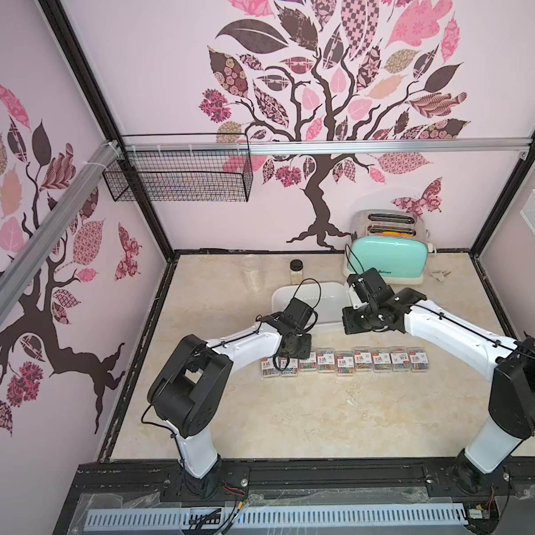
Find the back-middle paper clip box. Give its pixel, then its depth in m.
(400, 358), 0.932 m
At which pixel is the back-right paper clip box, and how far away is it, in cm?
(381, 356), 93.5 cm
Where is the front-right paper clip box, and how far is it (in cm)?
(419, 361), 92.5 cm
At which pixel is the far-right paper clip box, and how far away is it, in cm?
(363, 355), 93.6 cm
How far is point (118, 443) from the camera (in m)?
0.81
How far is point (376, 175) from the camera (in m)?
1.04
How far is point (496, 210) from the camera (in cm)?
110.4
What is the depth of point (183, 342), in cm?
51.0
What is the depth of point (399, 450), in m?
0.80
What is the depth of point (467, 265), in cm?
121.2
